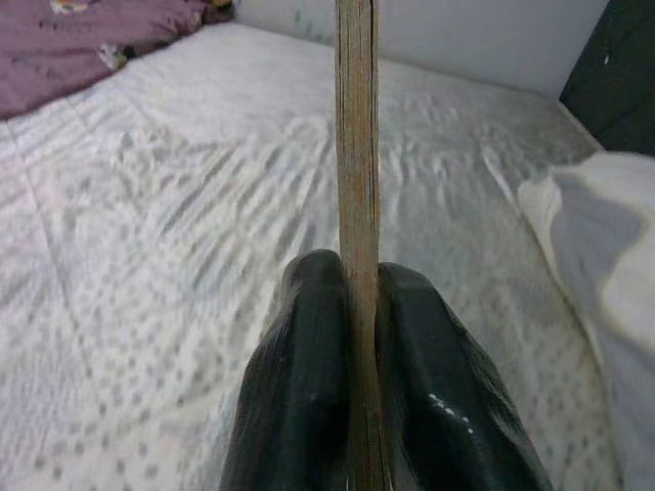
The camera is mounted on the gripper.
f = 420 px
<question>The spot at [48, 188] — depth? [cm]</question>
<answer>Somewhere near 51.2 cm.</answer>
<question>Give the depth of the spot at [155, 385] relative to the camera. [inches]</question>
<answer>Maybe 13.4 in.</answer>
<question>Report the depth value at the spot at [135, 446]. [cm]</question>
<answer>Somewhere near 30.3 cm.</answer>
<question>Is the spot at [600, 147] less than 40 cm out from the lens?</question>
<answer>No</answer>
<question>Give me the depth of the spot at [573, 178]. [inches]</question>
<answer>Somewhere near 22.5 in.</answer>
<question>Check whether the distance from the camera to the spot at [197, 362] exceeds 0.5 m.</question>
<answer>No</answer>
